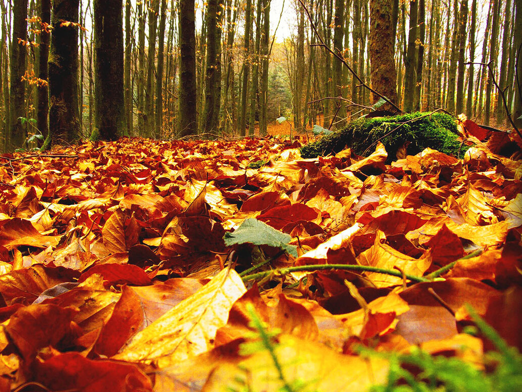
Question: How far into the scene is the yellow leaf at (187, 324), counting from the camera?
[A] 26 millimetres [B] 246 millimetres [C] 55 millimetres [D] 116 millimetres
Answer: B

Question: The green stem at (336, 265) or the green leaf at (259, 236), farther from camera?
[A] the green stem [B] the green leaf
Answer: B

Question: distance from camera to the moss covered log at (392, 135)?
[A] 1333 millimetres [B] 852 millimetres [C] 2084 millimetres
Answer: B

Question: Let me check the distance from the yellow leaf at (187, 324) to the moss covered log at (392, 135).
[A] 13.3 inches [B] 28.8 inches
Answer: B

